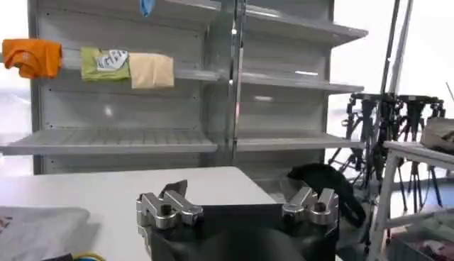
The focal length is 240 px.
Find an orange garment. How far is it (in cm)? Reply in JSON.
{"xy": [33, 54], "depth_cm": 91.1}
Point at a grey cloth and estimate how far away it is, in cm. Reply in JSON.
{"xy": [37, 237], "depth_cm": 31.5}
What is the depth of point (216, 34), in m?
1.277
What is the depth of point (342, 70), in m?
2.076
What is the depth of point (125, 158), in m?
1.431
